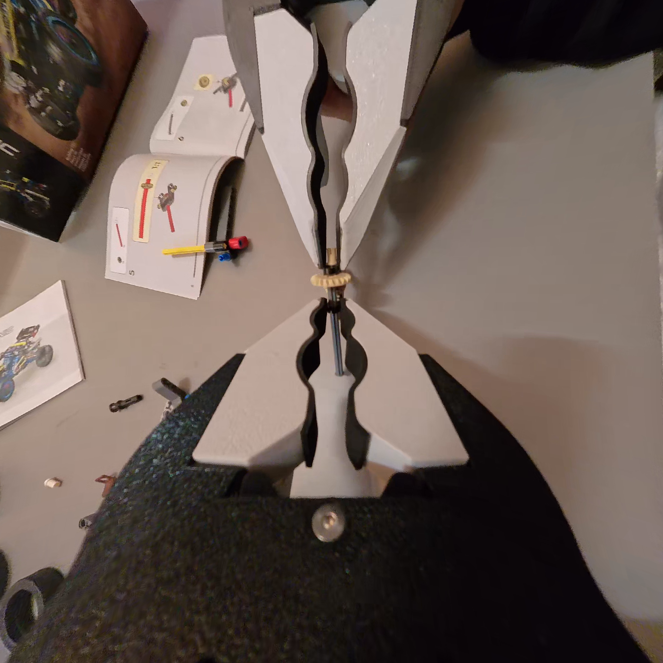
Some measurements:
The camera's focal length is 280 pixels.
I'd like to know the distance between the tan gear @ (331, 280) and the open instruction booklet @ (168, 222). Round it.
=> 17 cm.
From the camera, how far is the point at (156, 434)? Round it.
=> 7 cm.
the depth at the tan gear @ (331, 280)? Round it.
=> 13 cm.
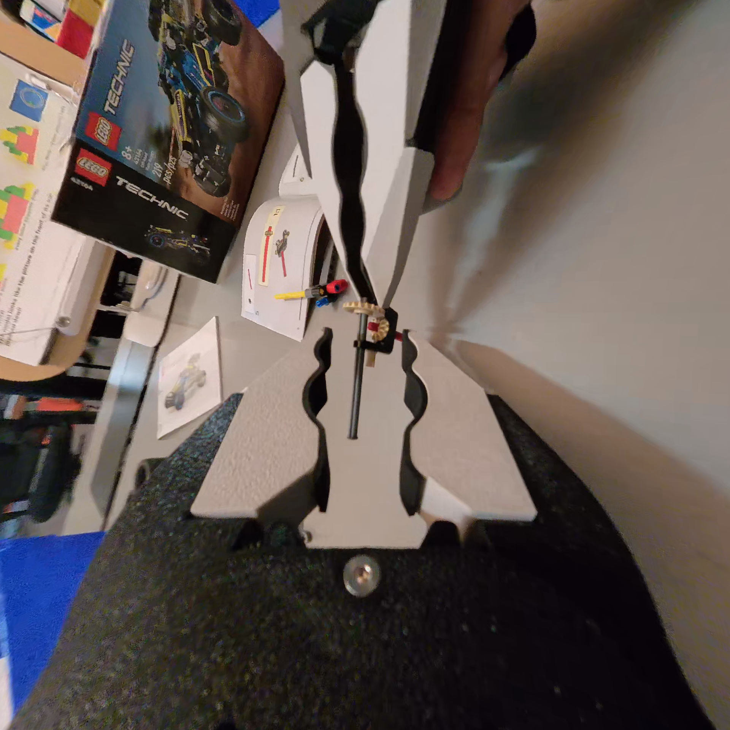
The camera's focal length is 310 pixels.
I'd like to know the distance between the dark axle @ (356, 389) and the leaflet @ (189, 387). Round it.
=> 28 cm.
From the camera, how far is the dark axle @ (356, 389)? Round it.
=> 15 cm.
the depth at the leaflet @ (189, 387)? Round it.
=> 35 cm.
